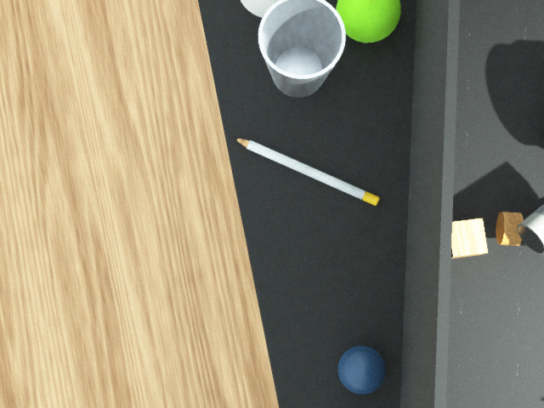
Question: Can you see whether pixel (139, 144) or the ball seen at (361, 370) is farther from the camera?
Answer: The farther one is pixel (139, 144).

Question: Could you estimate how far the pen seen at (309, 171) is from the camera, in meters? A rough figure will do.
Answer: Estimated at 0.83 metres.

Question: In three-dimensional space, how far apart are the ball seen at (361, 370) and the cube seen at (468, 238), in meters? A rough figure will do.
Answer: Roughly 0.15 metres.

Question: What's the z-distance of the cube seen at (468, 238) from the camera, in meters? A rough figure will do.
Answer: Estimated at 0.79 metres.

